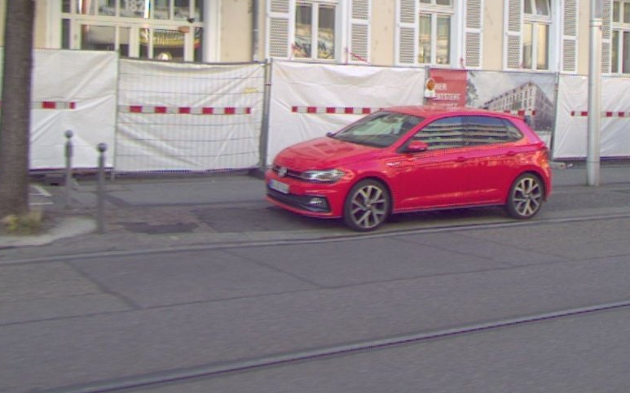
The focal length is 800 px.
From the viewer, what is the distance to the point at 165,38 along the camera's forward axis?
53.2ft

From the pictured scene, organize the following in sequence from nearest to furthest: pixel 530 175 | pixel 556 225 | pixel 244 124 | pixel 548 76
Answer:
pixel 556 225
pixel 530 175
pixel 244 124
pixel 548 76

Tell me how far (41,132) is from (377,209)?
552 cm

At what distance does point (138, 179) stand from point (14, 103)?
400cm

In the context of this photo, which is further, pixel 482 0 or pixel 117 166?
pixel 482 0

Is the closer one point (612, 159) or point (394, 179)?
point (394, 179)

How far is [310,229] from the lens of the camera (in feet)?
31.1

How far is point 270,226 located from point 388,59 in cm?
755

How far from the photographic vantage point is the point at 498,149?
10747mm

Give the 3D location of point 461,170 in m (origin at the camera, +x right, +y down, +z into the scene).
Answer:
(1.90, -0.33, 10.42)

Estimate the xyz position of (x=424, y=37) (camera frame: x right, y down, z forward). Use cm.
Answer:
(234, -325, 1690)

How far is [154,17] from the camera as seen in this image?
13.9 metres

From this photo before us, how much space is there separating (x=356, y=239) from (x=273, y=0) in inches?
290

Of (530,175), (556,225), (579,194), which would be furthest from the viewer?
(579,194)

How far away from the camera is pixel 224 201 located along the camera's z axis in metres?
10.9

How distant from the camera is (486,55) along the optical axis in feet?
57.3

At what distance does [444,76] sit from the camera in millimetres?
15885

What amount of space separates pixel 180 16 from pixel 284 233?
620 centimetres

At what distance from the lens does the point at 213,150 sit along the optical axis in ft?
44.7

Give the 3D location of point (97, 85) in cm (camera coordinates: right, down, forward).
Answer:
(-338, -166, 1239)

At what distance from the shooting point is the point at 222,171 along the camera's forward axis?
13.8m

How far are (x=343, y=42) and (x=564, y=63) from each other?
20.1 ft

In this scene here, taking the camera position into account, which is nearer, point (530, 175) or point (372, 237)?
point (372, 237)
